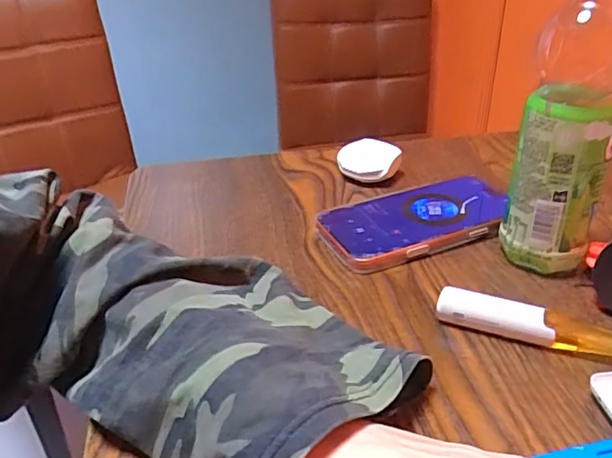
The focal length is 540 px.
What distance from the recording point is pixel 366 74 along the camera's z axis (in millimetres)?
1389

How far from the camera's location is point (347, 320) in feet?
1.123

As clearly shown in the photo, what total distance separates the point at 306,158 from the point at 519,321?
31.2 centimetres

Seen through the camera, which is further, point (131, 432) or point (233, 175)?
point (233, 175)

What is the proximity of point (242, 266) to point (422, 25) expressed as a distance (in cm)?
119.3

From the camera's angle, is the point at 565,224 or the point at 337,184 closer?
the point at 565,224

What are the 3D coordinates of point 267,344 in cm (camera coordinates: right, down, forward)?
(-1.8, 5.5, 26.0)

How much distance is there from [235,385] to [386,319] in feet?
0.443

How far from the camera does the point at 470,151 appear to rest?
0.577 m

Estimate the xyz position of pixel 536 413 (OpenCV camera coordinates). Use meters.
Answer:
(0.122, 0.098, 0.278)

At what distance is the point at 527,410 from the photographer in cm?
28.0

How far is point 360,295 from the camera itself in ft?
1.197

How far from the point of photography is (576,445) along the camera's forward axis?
25.5cm

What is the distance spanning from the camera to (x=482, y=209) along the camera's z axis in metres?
0.447

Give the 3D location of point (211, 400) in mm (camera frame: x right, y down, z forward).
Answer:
(-40, 73, 234)

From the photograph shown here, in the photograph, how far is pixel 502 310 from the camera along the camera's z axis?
0.319 meters

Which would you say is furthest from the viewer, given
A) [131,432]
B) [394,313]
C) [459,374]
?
[394,313]

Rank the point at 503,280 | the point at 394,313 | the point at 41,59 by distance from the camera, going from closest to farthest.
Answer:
the point at 394,313 → the point at 503,280 → the point at 41,59

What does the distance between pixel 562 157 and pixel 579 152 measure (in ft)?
0.033

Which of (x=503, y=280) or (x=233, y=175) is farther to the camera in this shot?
(x=233, y=175)

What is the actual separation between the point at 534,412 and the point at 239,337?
0.527 ft

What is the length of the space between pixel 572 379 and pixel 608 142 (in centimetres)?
14.6

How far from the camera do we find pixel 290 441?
0.212 meters
